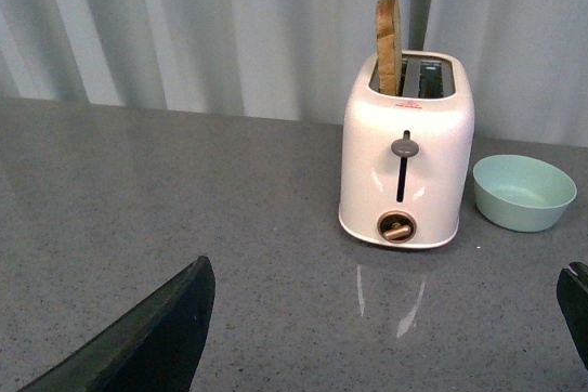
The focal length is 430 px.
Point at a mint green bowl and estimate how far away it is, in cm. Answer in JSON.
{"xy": [523, 194], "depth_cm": 56.9}
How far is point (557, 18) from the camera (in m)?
0.603
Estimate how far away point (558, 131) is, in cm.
69.7
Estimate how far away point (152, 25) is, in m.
0.688
